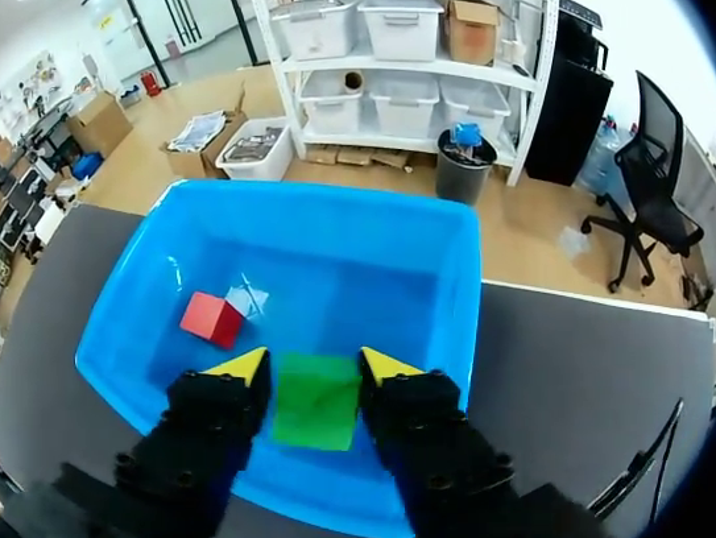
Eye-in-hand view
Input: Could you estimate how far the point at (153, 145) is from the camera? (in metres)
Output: 1.680 m, roughly.
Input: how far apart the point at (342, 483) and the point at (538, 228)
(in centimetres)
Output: approx 129.5 cm
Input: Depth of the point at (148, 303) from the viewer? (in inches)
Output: 6.9 in or so.
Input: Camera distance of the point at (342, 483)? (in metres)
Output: Depth: 0.127 m.
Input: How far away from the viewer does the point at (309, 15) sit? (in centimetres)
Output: About 68.2 cm from the camera.
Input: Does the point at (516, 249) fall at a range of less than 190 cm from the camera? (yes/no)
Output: Yes
